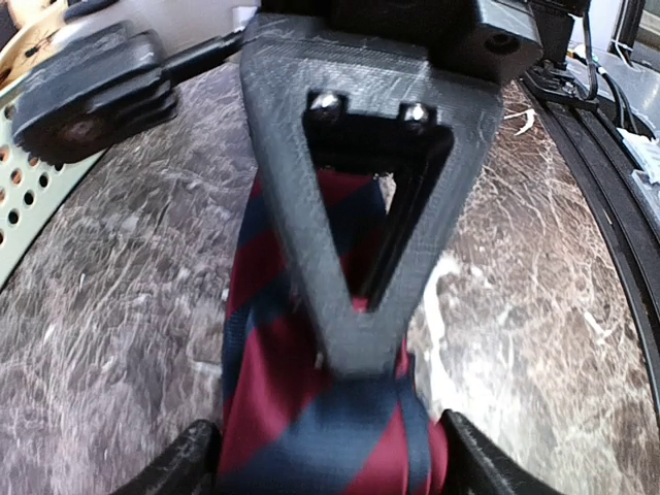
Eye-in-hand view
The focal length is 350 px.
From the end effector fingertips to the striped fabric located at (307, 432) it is 2 centimeters.
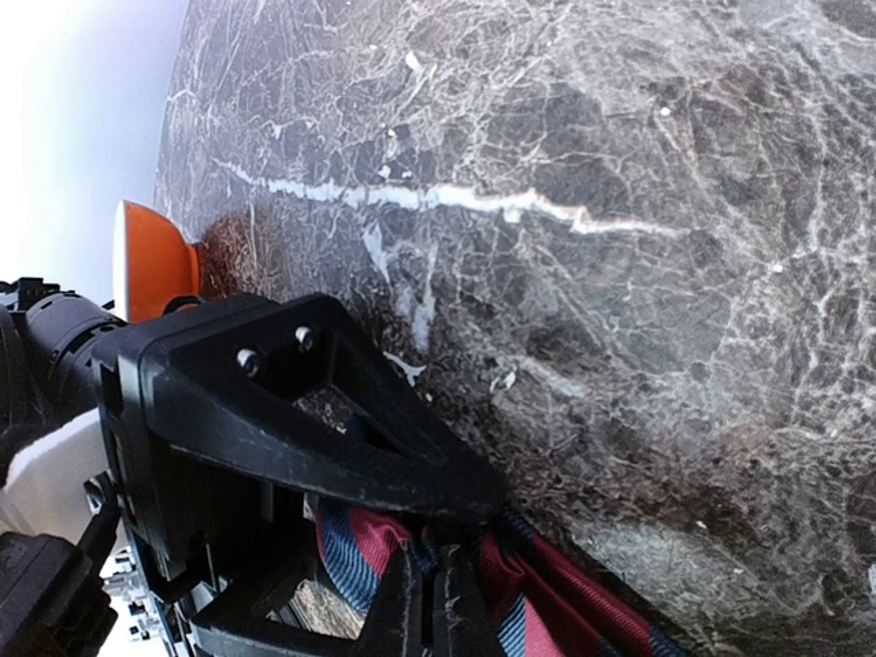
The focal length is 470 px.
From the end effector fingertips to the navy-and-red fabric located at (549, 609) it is 3 centimeters.
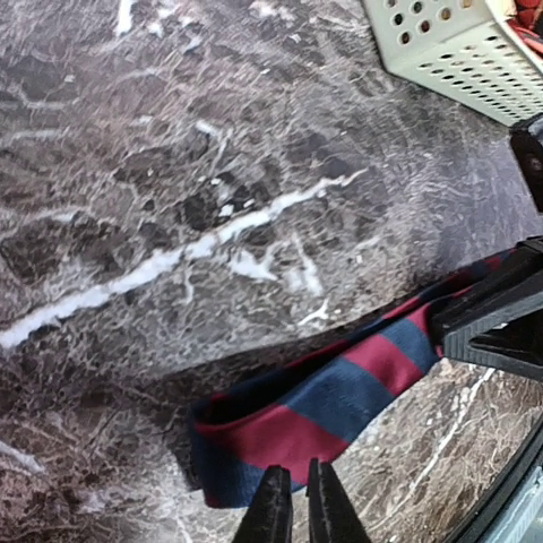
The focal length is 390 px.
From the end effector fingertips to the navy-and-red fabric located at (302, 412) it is 4 centimeters.
